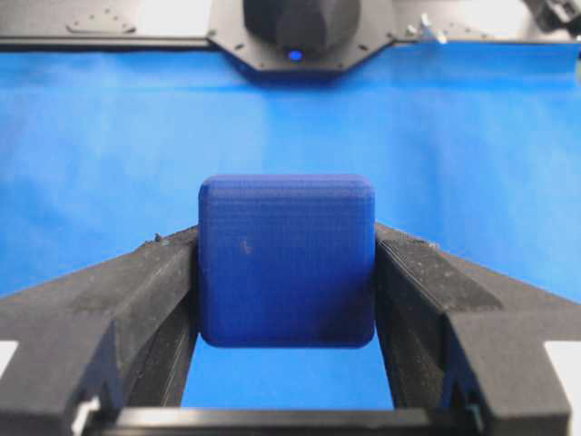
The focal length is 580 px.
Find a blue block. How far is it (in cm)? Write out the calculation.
Pixel: (288, 260)
Edges: (198, 261), (374, 261)
Size in the image = 374 - 198 = 176 px
True size ≈ 4.2 cm
Depth = focal length × true size / size in the image = 580 × 4.2 / 176 = 13.8 cm
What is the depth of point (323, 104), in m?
0.566
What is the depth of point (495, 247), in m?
0.462
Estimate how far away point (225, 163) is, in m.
0.517
